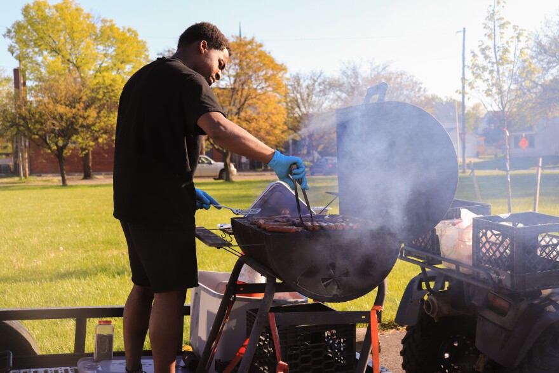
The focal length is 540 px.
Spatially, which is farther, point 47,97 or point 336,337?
point 47,97

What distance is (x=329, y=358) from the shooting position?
2.95 metres

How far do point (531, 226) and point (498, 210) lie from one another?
10251mm

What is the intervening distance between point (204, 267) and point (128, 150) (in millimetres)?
4381

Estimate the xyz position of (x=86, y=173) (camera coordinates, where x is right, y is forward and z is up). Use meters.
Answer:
(-11.67, 32.88, 0.81)

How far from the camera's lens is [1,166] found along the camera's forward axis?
1569 inches

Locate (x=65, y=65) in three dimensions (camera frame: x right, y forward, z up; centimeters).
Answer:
(-1262, 3206, 713)

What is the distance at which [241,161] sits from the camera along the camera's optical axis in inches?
1847

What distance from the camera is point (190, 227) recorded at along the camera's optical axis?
279 centimetres

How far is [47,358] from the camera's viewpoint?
344 centimetres

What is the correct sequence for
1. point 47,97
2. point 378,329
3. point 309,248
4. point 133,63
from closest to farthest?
point 309,248, point 378,329, point 47,97, point 133,63

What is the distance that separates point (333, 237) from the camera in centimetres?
256

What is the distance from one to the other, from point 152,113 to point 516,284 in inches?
73.9

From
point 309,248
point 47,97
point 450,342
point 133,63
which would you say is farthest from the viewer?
point 133,63

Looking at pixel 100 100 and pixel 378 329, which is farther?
pixel 100 100

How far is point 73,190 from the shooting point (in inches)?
886

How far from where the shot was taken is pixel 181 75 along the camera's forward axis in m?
2.66

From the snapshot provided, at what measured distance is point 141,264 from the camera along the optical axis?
2.98 meters

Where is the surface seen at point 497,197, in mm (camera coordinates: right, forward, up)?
(6231, 15508, -327)

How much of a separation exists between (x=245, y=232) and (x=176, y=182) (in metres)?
0.45

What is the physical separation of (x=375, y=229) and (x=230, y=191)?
58.7 feet

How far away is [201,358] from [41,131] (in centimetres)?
2590

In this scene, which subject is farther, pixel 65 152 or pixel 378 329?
pixel 65 152
